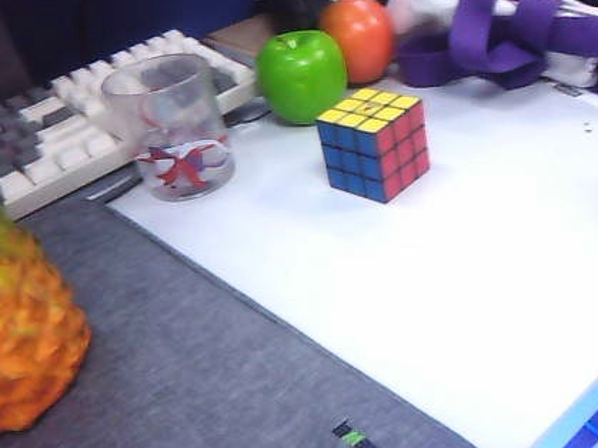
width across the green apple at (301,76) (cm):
7.7
